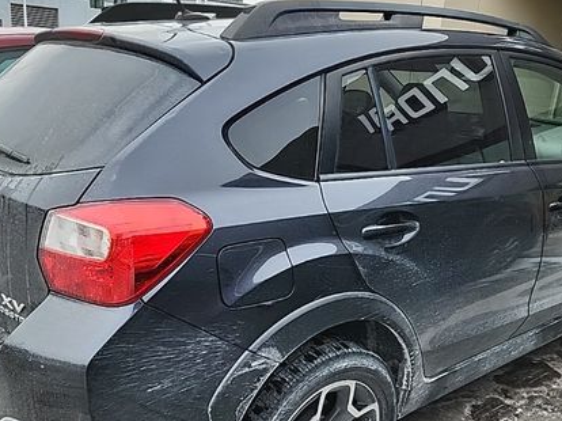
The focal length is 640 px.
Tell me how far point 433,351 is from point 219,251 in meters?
1.07

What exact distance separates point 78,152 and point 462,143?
1393 millimetres

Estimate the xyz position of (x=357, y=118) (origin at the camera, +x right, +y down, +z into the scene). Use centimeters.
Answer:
(25, -29, 207)

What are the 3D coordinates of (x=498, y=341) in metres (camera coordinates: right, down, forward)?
(0.92, 0.56, 2.68)

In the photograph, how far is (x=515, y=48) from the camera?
8.70 ft

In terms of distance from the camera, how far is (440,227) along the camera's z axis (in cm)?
219

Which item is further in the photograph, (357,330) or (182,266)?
(357,330)

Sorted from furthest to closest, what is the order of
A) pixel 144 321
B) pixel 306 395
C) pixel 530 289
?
1. pixel 530 289
2. pixel 306 395
3. pixel 144 321

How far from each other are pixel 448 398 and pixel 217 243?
191cm

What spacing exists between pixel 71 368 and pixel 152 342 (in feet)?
0.66

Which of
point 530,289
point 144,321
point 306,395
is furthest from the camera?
point 530,289

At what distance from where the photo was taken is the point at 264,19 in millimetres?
2048

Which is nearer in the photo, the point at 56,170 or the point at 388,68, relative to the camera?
the point at 56,170

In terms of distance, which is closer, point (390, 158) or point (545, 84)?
point (390, 158)

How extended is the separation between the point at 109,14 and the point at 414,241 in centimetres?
175

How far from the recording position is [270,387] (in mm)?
1849

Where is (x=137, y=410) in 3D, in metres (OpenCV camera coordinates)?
(-0.36, 0.51, 1.61)

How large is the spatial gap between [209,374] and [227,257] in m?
0.31

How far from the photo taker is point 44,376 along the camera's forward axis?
61.8 inches

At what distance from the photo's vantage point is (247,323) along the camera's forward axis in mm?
1711

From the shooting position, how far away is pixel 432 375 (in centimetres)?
240

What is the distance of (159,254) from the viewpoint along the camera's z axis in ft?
5.22
